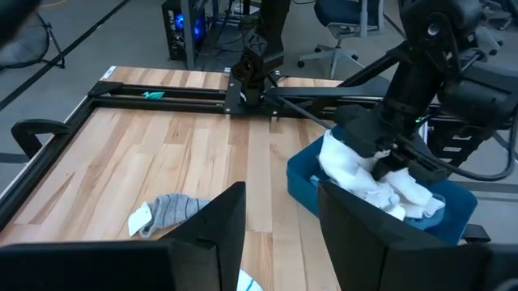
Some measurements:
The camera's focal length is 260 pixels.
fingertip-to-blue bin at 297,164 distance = 14.1 in
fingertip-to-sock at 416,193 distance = 14.3 in
